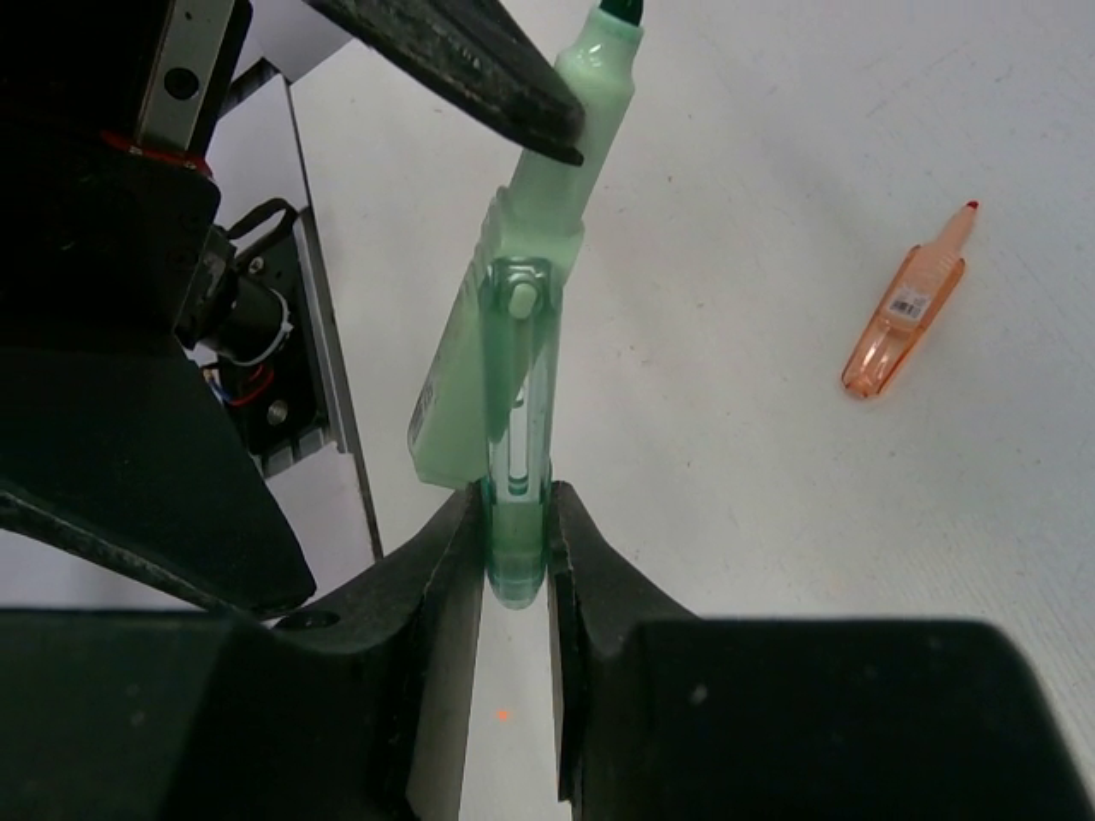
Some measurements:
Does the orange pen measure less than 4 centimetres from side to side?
Yes.
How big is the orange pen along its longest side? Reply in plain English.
From one end to the other, the orange pen is roughly 11.9 centimetres.
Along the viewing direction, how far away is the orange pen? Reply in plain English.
Relative to the camera, the orange pen sits at a depth of 32.8 centimetres.
